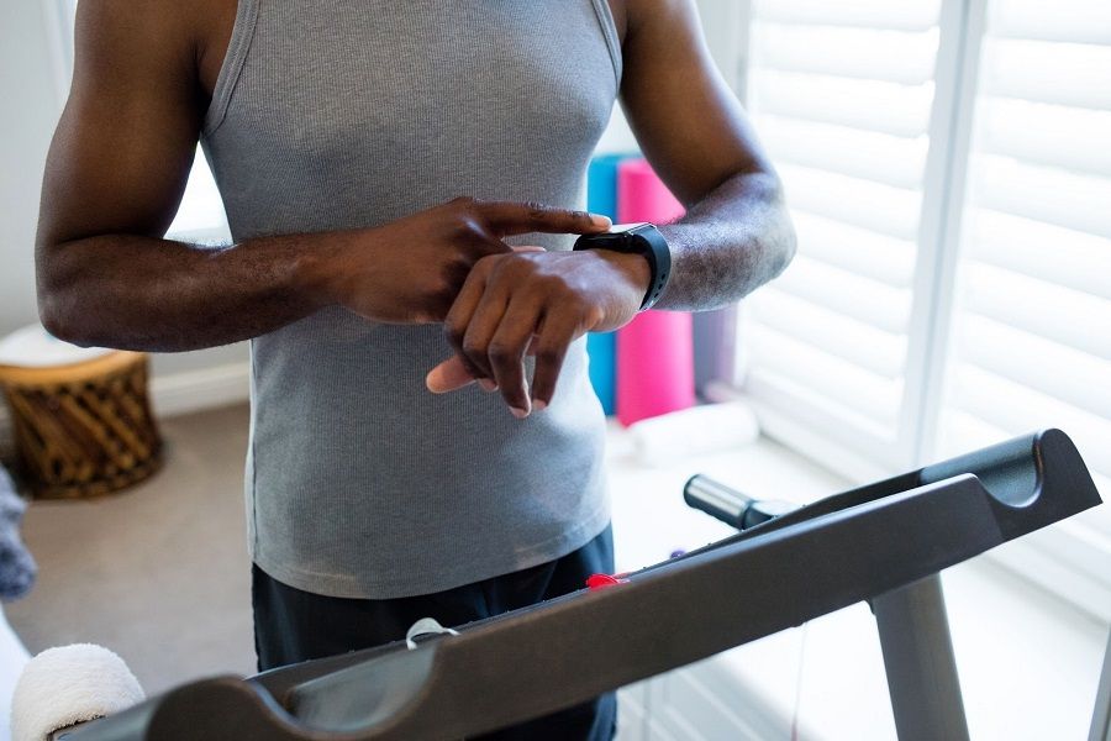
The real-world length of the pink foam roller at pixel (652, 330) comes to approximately 59 cm.
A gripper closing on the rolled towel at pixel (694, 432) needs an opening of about 10 cm.
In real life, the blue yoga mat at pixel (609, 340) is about 60 cm long.
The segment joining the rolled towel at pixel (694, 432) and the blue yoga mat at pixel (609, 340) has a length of 35 cm.
